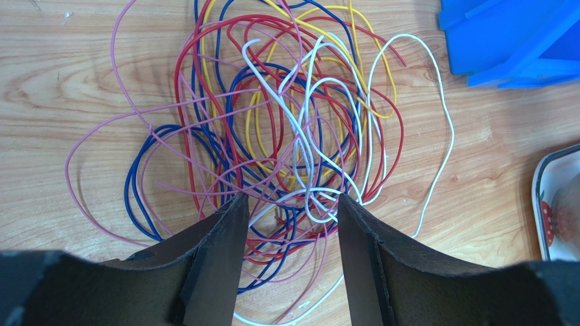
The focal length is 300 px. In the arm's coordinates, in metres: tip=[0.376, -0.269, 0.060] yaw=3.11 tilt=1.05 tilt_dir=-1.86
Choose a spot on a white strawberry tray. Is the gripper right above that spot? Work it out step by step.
White strawberry tray: pixel (558, 166)
Spot straight below the gripper: (265, 202)
Offset right in the image ≈ 0.339 m
Offset up in the image ≈ 0.043 m
Image right, in the arm's axes = (cos(yaw), sin(yaw)) = (cos(3.11), sin(3.11)) = (-1.000, 0.032)
Image up, in the arm's axes = (-sin(yaw), cos(yaw)) = (-0.032, -1.000)
Move = offset right × image right + offset up × image up = 0.339 × (-1.000, 0.032) + 0.043 × (-0.032, -1.000) = (-0.340, -0.032) m
Target = tip + move = (0.376, -0.269) + (-0.340, -0.032) = (0.036, -0.301) m
Length of the move = √((-0.340)² + (-0.032)²) = 0.342 m
Lined up (within 0.02 m)? 0.342 ≥ 0.02, so no
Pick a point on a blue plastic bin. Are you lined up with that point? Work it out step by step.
Blue plastic bin: pixel (512, 36)
Spot straight below the gripper: (265, 202)
Offset right in the image ≈ 0.172 m
Offset up in the image ≈ 0.125 m
Image right, in the arm's axes = (cos(yaw), sin(yaw)) = (cos(3.11), sin(3.11)) = (-1.000, 0.032)
Image up, in the arm's axes = (-sin(yaw), cos(yaw)) = (-0.032, -1.000)
Move = offset right × image right + offset up × image up = 0.172 × (-1.000, 0.032) + 0.125 × (-0.032, -1.000) = (-0.176, -0.119) m
Target = tip + move = (0.376, -0.269) + (-0.176, -0.119) = (0.200, -0.388) m
Length of the move = √((-0.176)² + (-0.119)²) = 0.212 m
Lined up (within 0.02 m)? 0.212 ≥ 0.02, so no
